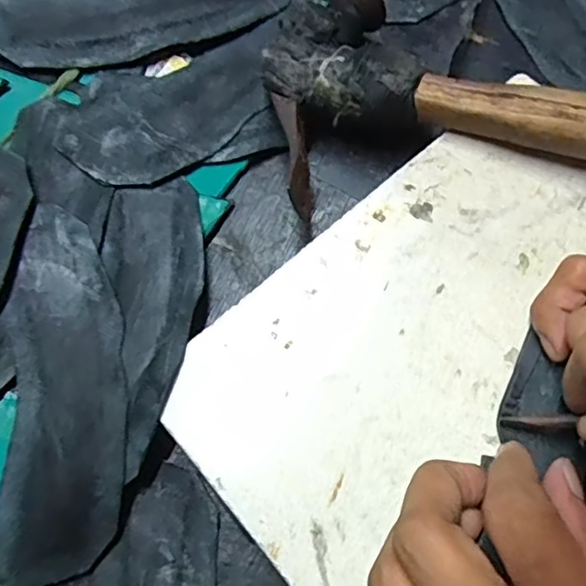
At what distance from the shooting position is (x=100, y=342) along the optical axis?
0.786 ft

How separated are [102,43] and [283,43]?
0.09m

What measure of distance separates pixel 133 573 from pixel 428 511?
12.2 cm

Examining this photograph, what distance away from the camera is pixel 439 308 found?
0.23 metres

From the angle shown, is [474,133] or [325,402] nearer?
[325,402]

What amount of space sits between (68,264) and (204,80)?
109 millimetres

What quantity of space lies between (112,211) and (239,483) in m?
0.13

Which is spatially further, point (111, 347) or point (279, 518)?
point (111, 347)

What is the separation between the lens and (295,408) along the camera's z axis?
0.23m

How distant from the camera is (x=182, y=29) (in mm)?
285

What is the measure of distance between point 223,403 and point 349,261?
0.250 feet

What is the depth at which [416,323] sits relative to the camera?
9.19 inches

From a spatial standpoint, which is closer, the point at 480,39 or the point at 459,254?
the point at 459,254

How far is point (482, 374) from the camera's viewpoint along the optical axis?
0.23 metres

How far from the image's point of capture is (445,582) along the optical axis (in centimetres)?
16.2

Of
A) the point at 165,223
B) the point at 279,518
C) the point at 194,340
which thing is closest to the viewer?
the point at 279,518

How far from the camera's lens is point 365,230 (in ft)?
0.81

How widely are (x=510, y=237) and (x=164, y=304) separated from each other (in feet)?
0.48

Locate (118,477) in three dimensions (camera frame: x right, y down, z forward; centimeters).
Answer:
(-6.6, 7.0, 22.7)

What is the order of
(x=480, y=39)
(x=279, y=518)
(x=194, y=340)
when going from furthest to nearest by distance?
(x=480, y=39) > (x=194, y=340) > (x=279, y=518)

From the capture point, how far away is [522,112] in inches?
9.31

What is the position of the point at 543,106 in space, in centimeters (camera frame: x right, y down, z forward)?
(10.1, -7.5, 23.4)

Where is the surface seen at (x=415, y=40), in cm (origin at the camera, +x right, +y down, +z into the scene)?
(6.3, -13.1, 30.2)
